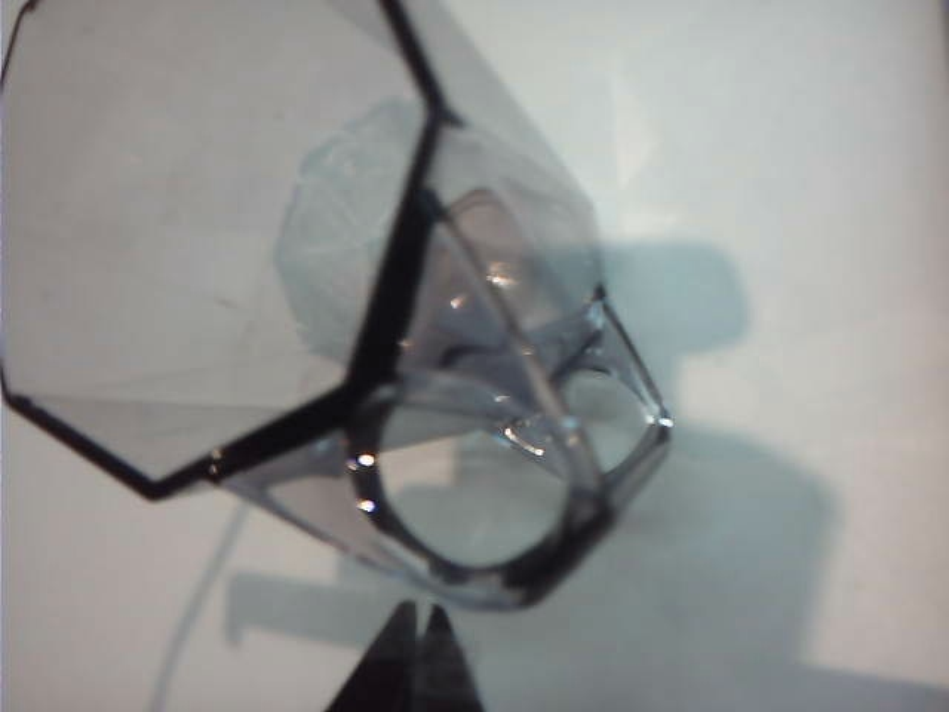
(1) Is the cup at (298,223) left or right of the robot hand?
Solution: Left
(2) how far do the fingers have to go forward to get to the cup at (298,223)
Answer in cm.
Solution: Roughly 14.1 cm
